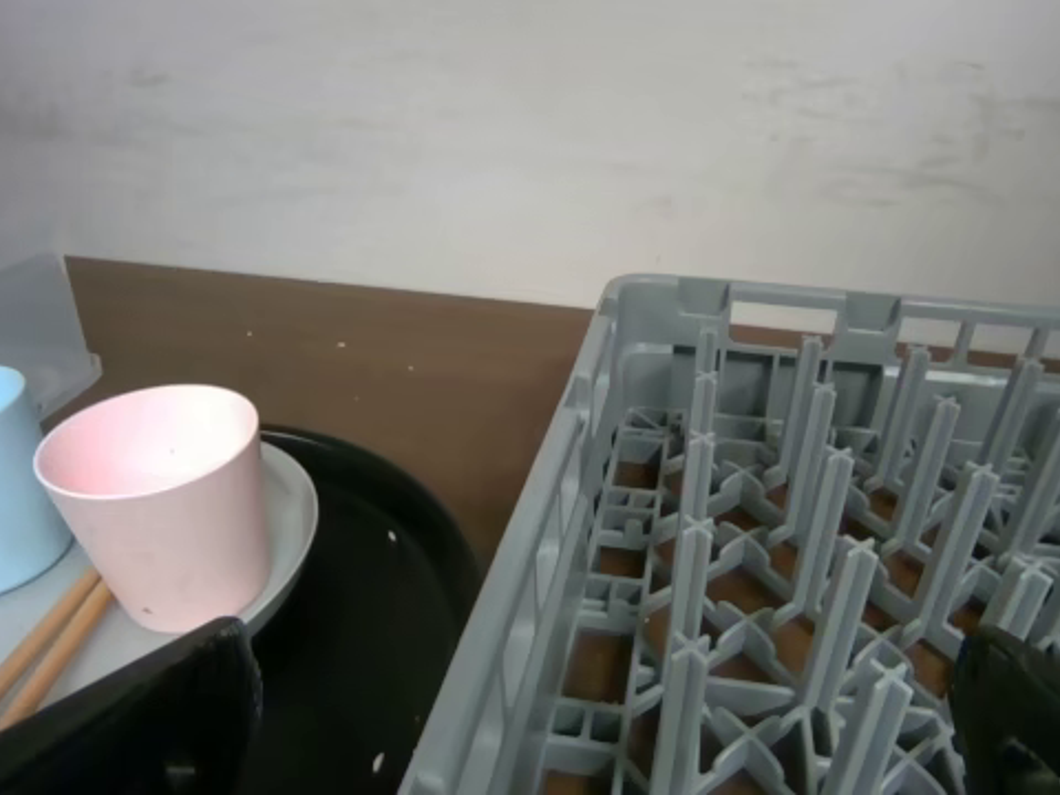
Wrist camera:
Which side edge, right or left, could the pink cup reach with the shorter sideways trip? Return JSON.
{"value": "left"}
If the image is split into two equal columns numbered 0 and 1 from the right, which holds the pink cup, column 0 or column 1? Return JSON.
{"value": "column 1"}
